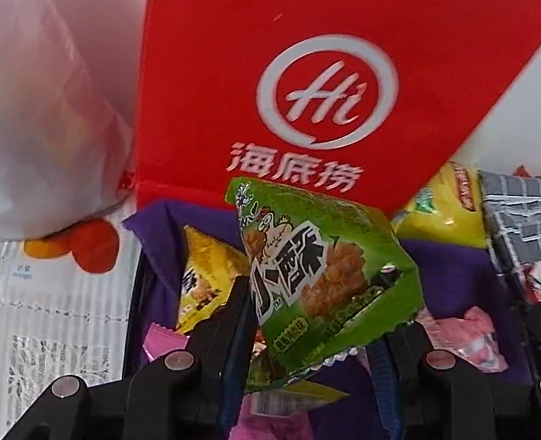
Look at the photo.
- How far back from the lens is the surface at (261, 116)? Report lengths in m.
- roughly 0.232m
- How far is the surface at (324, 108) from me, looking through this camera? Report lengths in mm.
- roughly 228mm
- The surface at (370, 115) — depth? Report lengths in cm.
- roughly 23.3cm
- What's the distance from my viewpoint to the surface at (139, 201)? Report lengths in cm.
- roughly 28.7cm
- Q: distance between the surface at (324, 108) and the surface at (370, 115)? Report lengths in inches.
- roughly 1.2in
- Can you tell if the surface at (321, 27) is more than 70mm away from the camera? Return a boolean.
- true
